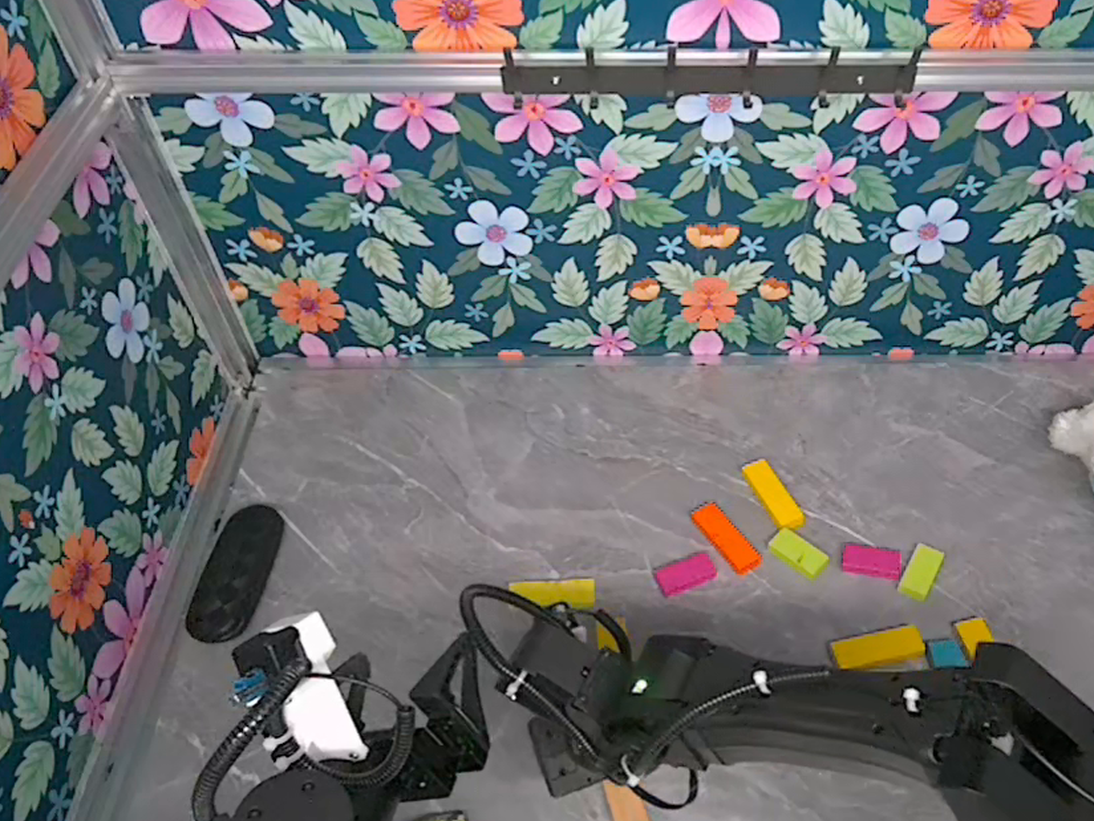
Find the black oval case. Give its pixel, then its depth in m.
(239, 565), 1.008 m
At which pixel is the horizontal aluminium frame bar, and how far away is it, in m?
(122, 71), 0.947 m
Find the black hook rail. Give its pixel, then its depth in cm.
(753, 77), 93.5 cm
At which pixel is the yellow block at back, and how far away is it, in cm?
(769, 488), 109.5 cm
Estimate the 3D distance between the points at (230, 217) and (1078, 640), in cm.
102.5
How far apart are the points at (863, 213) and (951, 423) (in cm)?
27.1
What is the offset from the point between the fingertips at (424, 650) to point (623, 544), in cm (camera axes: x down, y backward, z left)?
-3.8, -38.1, -12.5
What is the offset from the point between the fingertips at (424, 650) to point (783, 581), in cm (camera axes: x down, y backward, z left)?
-0.2, -34.8, -29.6
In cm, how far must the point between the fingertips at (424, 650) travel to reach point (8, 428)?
46.8
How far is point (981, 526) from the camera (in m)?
1.08
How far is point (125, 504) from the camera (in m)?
1.03
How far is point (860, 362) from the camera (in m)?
1.24
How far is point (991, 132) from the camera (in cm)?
102.7
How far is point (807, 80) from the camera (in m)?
0.94
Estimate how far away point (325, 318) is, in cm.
121.2
